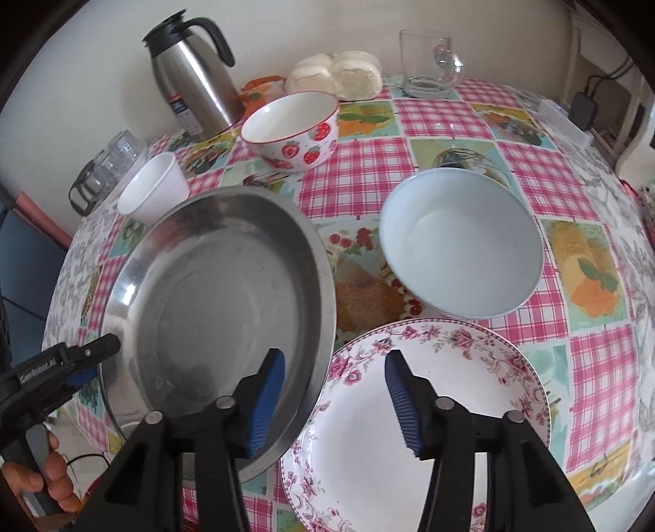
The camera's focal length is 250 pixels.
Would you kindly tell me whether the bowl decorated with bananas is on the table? There is a decorated bowl on the table, but it has strawberries on it rather than bananas.
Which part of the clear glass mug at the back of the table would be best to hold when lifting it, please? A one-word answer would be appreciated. Handle
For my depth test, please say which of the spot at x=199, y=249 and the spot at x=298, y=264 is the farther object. The spot at x=199, y=249
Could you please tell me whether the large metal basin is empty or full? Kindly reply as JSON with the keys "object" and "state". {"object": "large metal basin", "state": "empty"}
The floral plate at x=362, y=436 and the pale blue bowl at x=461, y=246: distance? 15 centimeters
